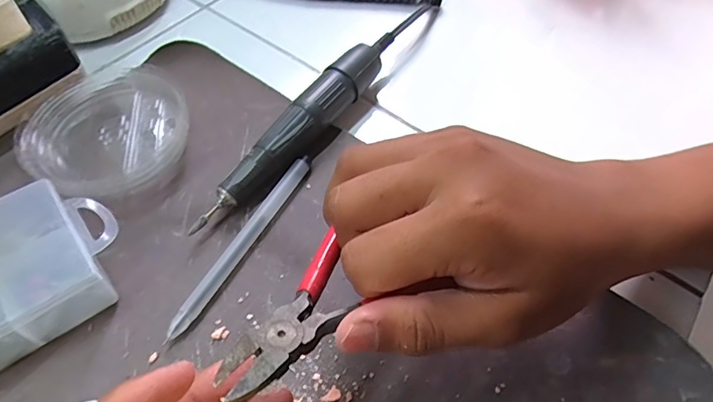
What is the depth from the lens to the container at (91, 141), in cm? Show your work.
Edges: (16, 131), (189, 129)
Physical size across the line of sight ~ 10.5 cm
Size in pixels = sqrt((189 - 16)**2 + (131 - 129)**2) = 173 px
Focal length ~ 480 px
Distance from the camera = focal length * physical size / size in pixels = 480 * 10.5 / 173 = 29.1 cm
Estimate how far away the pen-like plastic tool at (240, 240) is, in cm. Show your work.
Edges: (308, 158), (164, 343)
Physical size across the line of sight ~ 12.9 cm
Size in pixels = sqrt((308 - 164)**2 + (343 - 158)**2) = 234 px
Distance from the camera = focal length * physical size / size in pixels = 480 * 12.9 / 234 = 26.5 cm
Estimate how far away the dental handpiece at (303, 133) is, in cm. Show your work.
Edges: (389, 33), (193, 233)
Physical size across the line of sight ~ 17.7 cm
Size in pixels = sqrt((389 - 193)**2 + (233 - 33)**2) = 280 px
Distance from the camera = focal length * physical size / size in pixels = 480 * 17.7 / 280 = 30.3 cm
